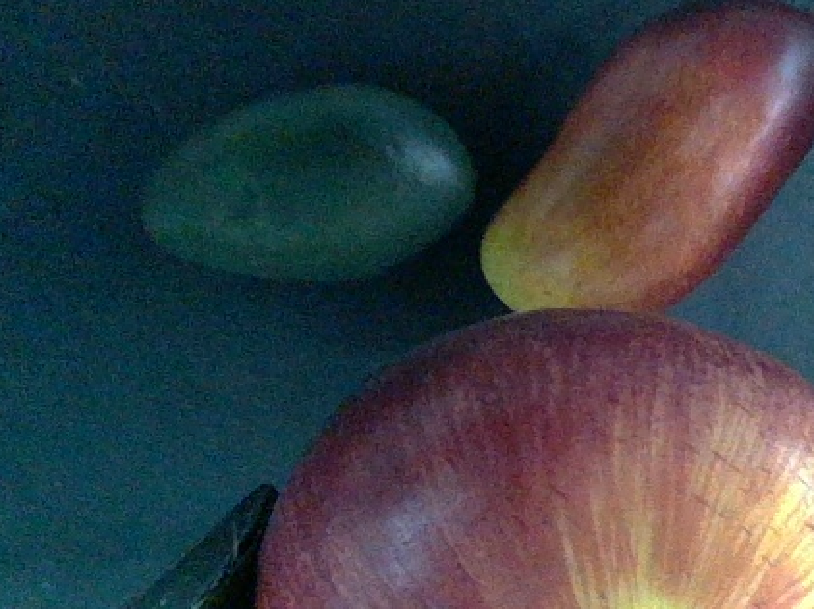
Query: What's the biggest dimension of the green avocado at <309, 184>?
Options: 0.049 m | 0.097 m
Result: 0.097 m
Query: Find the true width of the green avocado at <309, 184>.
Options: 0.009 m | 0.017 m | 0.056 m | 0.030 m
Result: 0.056 m
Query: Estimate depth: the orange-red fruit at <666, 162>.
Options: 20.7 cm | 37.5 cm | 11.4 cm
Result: 20.7 cm
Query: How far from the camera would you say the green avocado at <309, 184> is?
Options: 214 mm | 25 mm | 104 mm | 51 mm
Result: 214 mm
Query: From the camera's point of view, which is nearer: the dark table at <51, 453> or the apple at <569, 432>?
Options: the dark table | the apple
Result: the apple
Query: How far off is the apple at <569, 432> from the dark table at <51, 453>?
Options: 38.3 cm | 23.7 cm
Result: 23.7 cm
